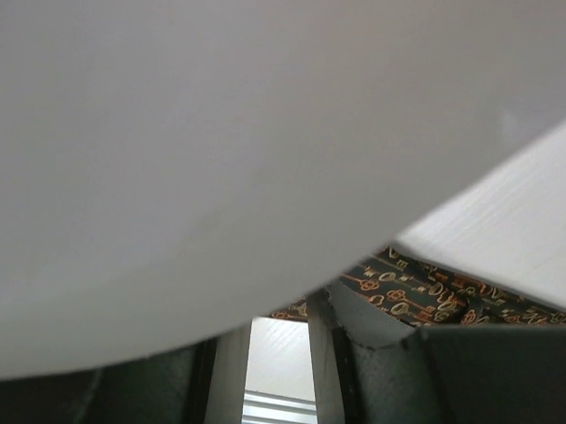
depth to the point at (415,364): 4 cm
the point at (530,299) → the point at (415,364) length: 23 cm
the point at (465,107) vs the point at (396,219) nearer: the point at (465,107)
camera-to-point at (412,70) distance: 12 cm
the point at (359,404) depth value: 6 cm
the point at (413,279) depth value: 18 cm
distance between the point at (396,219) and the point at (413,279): 4 cm
